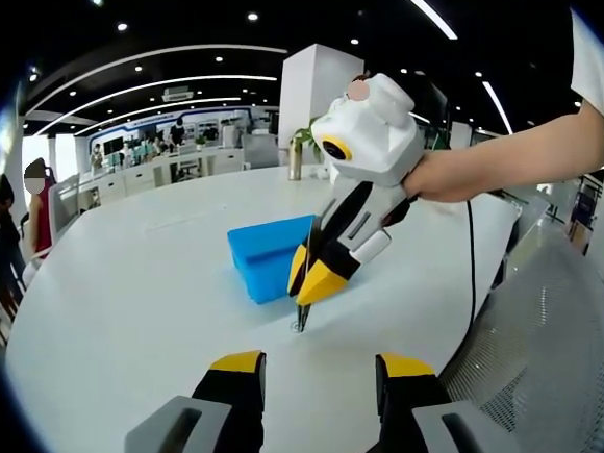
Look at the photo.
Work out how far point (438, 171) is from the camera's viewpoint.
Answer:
157mm.
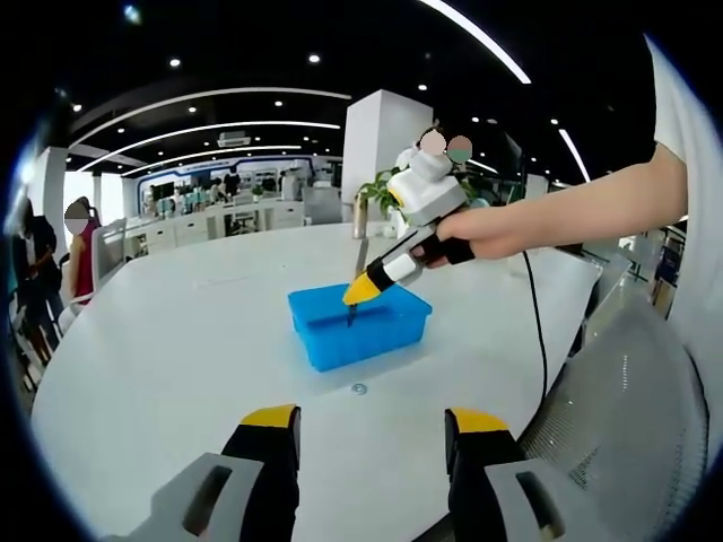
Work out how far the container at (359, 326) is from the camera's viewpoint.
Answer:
266mm.
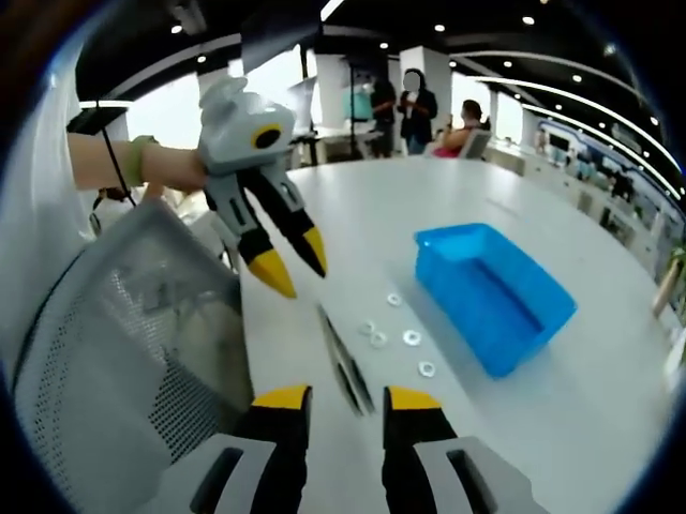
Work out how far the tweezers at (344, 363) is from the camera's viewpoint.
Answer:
184mm.
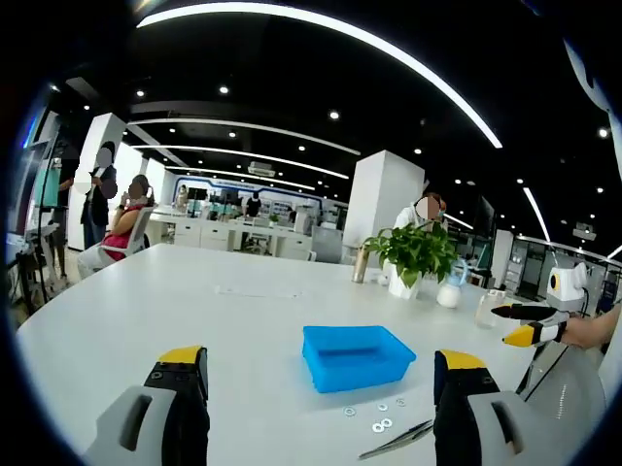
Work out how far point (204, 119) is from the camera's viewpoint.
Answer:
2621mm.
